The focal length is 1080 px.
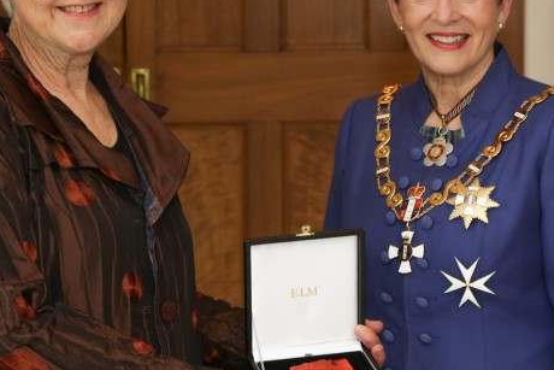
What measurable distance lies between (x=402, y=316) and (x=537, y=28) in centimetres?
180

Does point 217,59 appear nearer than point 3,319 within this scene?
No

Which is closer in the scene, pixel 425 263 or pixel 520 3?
pixel 425 263

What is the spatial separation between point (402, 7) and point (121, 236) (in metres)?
0.61

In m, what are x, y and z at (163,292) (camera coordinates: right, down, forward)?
(-0.17, 0.16, 1.59)

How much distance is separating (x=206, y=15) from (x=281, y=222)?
693 mm

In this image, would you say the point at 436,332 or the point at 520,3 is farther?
the point at 520,3

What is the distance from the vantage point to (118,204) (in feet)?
5.00

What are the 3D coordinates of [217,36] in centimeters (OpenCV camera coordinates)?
(-19, -46, 336)

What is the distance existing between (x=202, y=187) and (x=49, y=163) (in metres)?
1.95

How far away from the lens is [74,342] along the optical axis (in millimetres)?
1404

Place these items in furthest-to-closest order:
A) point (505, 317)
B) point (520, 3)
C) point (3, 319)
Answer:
1. point (520, 3)
2. point (505, 317)
3. point (3, 319)

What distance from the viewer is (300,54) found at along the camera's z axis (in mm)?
3336

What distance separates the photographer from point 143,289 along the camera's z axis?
5.07 ft

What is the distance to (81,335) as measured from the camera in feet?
4.63

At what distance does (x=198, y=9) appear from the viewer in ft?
11.0

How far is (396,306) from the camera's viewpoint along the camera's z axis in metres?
1.72

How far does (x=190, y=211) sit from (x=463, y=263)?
185cm

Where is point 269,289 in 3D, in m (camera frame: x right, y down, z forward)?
(-0.01, 0.16, 1.63)

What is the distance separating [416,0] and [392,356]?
567mm

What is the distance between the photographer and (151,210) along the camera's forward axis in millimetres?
1577

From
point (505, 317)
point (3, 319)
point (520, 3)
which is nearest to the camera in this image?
point (3, 319)

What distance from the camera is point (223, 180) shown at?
3406mm
